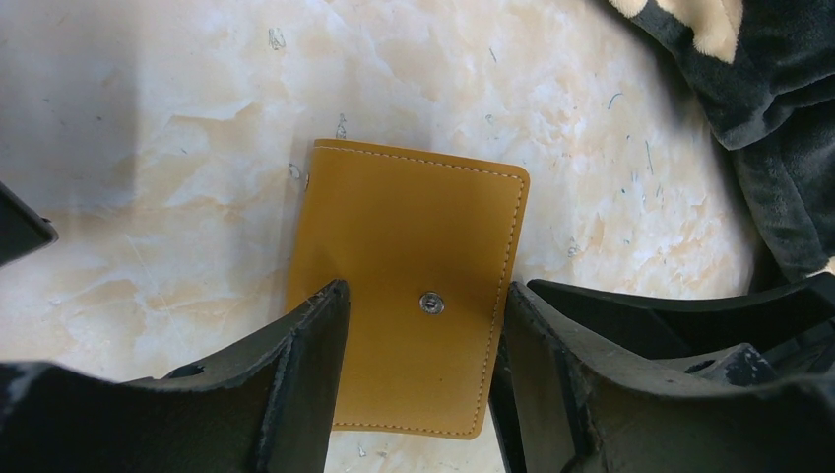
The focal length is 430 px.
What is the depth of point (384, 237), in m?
0.148
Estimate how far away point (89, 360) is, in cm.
12.6
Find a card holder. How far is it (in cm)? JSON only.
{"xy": [409, 247], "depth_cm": 15.0}
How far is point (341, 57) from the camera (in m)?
0.165
